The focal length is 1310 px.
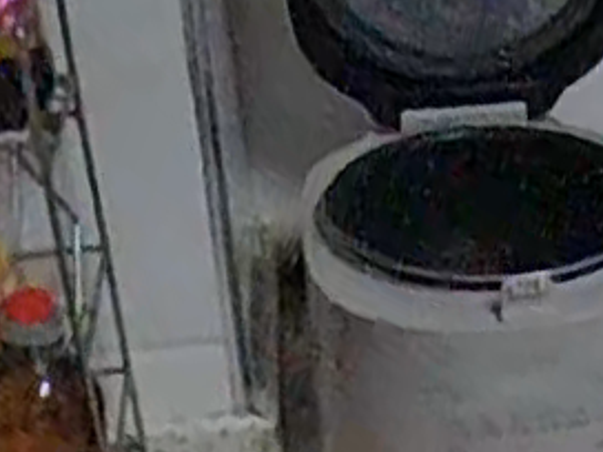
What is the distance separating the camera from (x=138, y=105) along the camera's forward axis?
2.419 feet

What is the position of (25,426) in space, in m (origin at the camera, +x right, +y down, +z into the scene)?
(-0.136, 0.100, 0.687)

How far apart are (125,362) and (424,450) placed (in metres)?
0.190

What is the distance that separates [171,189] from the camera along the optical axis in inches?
30.34

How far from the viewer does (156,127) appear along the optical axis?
2.455 feet

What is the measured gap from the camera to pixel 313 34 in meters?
0.902

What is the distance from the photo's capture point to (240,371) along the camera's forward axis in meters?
0.830

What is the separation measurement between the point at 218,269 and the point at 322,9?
0.664 feet

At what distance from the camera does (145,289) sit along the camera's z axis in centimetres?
79.1

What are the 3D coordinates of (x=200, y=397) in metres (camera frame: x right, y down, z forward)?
(-0.060, 0.106, 0.828)

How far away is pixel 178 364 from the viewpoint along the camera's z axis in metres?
0.814

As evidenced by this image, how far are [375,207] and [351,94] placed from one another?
3.17 inches

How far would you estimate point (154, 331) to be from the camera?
2.638 feet

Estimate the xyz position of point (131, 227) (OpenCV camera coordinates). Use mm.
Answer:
(-95, 0, 775)

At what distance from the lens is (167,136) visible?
75.5 centimetres
